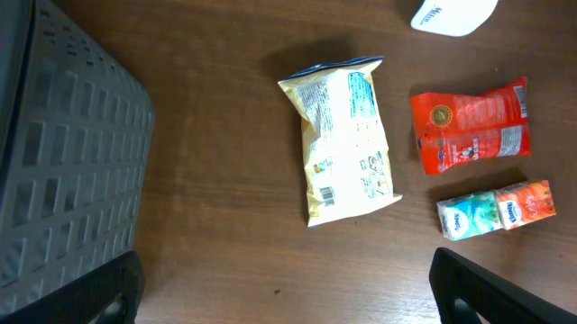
To grasp the teal pack near x=467, y=211, the gripper must open about 2.1 inches.
The camera sees the grey perforated basket near x=77, y=112 at a depth of 8.4 inches.
The true length of the teal pack near x=467, y=211, not its pixel size, is 3.1 inches.
From the lens, the barcode strip near x=519, y=91 is about 15.6 inches away.
The distance of the grey perforated basket near x=77, y=112 from the barcode strip near x=519, y=91 is about 20.0 inches.
